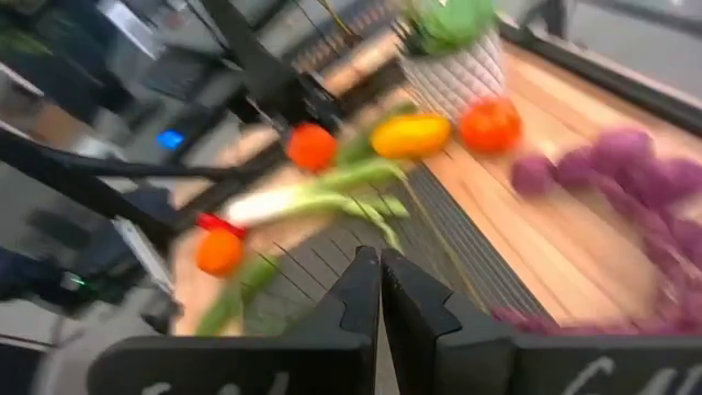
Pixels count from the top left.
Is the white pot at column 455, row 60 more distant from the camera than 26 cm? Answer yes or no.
yes

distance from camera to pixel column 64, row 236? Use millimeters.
~1525 mm

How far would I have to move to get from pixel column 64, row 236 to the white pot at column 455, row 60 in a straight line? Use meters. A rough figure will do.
~1.77 m

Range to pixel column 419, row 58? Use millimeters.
~457 mm

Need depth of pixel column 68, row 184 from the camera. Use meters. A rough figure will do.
~0.56 m

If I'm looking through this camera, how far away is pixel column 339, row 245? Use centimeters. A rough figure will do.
~52 cm

